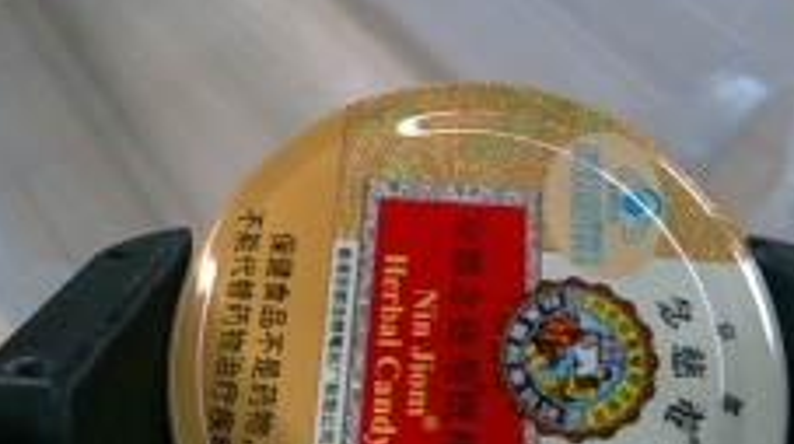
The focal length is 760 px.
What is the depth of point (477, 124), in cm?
9.0
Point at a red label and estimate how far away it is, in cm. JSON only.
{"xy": [435, 417], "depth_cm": 7.9}
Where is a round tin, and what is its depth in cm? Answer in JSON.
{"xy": [477, 365], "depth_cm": 8.1}
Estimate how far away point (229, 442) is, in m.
0.08
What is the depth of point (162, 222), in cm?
28.9
